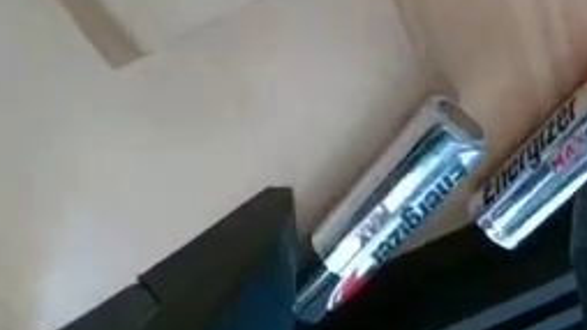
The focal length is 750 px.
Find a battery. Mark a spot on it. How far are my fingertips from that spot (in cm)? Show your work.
Where the fingertips would meet: at (435, 221), depth ≈ 10.9 cm
Battery: at (426, 162), depth ≈ 12.8 cm
Ahead = object depth - fingertip depth = 12.8 - 10.9 = 1.9 cm
Right of the fingertips ≈ 0.0 cm
Down from the fingertips ≈ -0.7 cm
Distance = √(ahead² + right² + down²) = √(1.9² + 0.0² + (-0.7)²) = 2.0 cm
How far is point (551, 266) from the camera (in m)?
0.15
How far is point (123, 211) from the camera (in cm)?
13.0
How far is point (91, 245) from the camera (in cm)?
13.3
